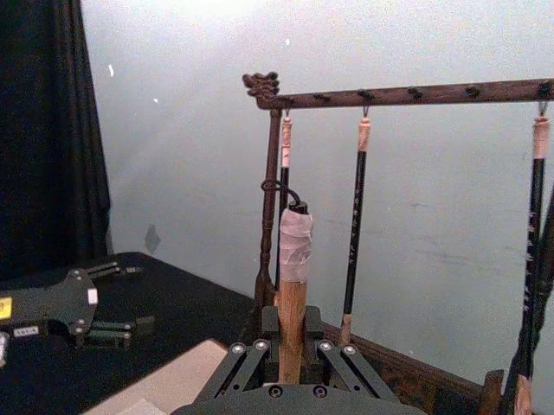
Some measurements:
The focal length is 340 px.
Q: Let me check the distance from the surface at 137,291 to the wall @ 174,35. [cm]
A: Estimated: 50.7 cm.
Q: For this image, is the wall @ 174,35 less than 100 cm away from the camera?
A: Yes
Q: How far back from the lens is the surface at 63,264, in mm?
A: Approximately 908 mm.
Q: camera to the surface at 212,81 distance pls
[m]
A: It's about 0.625 m away.
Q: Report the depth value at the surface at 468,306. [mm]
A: I'd say 416 mm.
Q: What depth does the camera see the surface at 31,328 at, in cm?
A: Roughly 31.4 cm.
